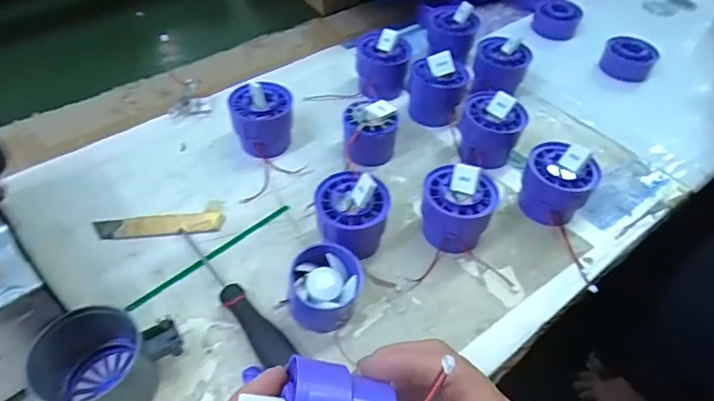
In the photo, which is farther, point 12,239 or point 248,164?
point 248,164

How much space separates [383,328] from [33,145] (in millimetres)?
359

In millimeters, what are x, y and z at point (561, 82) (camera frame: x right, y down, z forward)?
(238, -138, 587)

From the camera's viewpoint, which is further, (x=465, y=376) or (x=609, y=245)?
(x=609, y=245)

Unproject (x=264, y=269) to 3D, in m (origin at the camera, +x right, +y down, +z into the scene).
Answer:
(-0.071, 0.053, 0.384)

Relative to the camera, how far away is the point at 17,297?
0.27 metres

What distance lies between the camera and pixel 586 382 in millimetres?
963

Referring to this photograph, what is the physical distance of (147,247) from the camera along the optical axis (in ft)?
1.29

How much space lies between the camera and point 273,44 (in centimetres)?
59.0

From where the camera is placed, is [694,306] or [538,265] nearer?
[538,265]

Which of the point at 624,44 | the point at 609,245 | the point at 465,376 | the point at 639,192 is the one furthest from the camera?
the point at 624,44

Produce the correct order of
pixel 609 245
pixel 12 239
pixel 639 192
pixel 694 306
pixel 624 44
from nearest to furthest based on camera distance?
pixel 12 239, pixel 609 245, pixel 639 192, pixel 624 44, pixel 694 306

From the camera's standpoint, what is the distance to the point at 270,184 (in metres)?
0.44

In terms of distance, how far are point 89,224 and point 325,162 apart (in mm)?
201

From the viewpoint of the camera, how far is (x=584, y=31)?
620 millimetres

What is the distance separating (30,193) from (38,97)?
32.8 cm

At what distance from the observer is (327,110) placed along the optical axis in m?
0.52

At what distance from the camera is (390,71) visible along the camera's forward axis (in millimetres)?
502

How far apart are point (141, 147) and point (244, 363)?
23.9 centimetres

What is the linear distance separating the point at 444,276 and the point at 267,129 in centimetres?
19.9

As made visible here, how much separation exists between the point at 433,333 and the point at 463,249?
0.07m

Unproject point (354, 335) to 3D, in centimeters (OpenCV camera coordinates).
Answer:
(-0.2, 9.4, 35.1)

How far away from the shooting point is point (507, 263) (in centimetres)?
38.9
